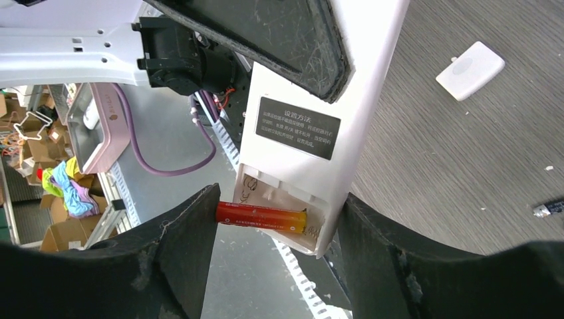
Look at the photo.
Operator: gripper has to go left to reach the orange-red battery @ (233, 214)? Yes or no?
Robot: Yes.
